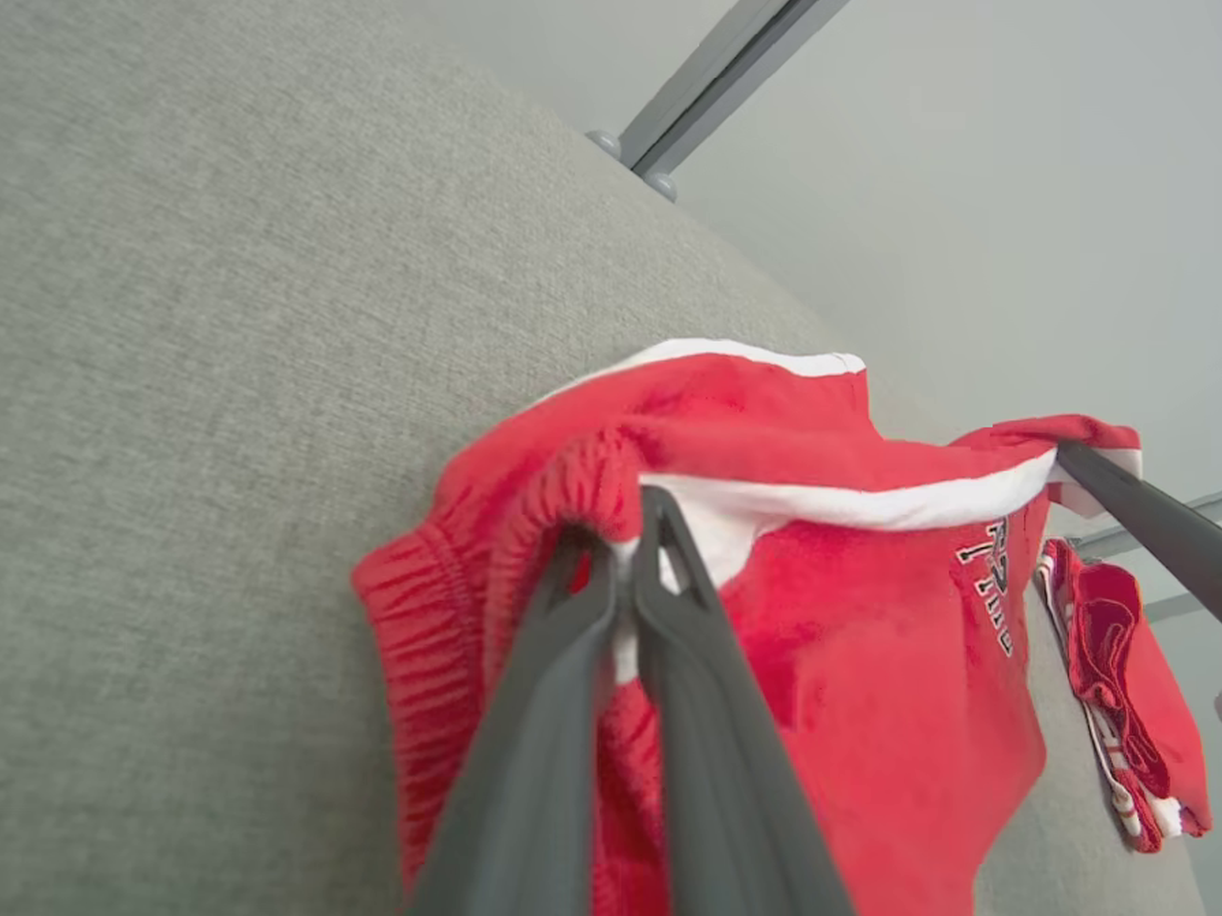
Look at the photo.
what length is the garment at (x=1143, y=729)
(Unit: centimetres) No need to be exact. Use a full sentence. The span of the garment at (x=1143, y=729) along its longest direction is 16 cm.
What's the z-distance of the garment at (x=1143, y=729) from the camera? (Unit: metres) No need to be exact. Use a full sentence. In camera coordinates, the garment at (x=1143, y=729) has a depth of 0.37 m.
